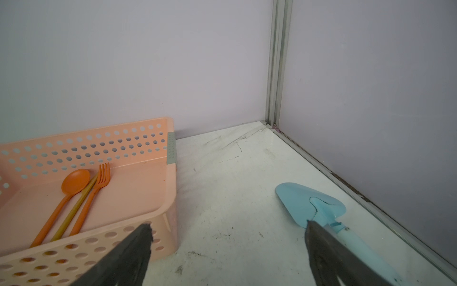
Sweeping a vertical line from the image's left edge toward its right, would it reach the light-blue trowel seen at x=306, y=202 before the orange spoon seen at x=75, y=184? No.
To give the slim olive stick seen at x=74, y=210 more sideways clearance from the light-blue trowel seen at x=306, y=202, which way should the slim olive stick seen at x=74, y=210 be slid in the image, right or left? Left.
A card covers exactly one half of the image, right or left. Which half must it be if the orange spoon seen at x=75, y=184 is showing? Right.
